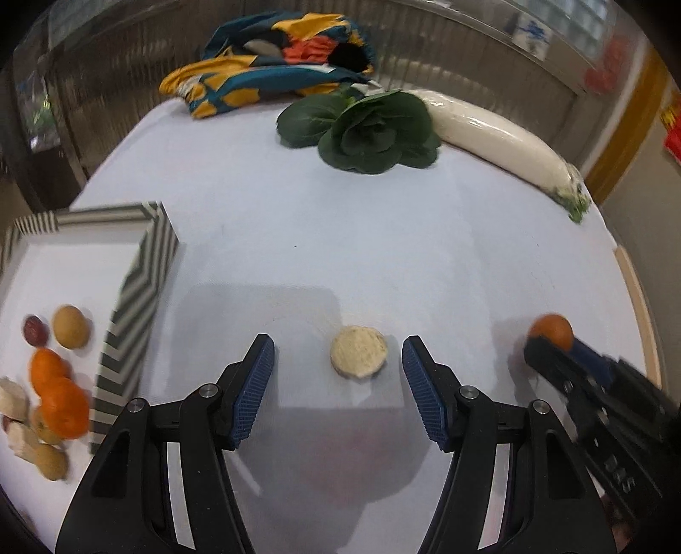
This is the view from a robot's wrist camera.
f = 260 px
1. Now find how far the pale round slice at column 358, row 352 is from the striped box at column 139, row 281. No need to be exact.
5 inches
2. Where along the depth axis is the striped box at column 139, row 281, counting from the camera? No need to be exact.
4 inches
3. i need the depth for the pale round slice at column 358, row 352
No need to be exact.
5 inches
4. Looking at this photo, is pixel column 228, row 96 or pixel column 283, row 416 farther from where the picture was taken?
pixel column 228, row 96
